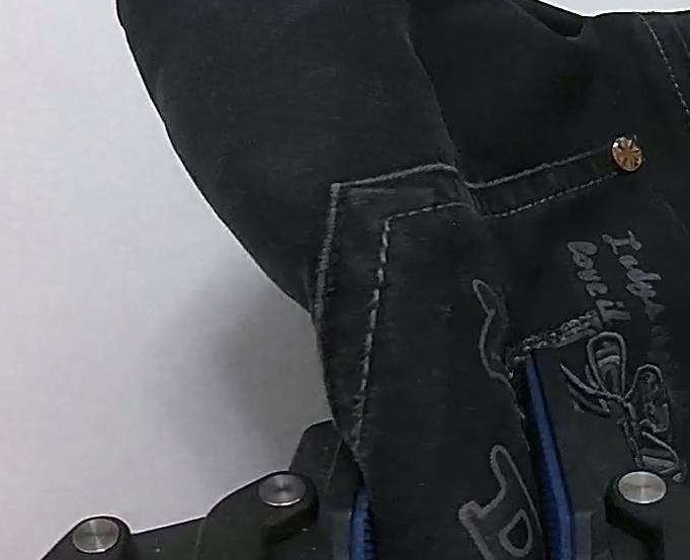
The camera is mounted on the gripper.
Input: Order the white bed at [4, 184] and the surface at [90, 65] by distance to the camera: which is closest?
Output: the white bed at [4, 184]
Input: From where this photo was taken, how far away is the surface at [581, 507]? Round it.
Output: about 3 inches
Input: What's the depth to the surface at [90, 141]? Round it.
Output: about 14 inches
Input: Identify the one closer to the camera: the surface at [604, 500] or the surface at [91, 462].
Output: the surface at [604, 500]
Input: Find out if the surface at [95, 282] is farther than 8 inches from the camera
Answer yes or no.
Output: yes
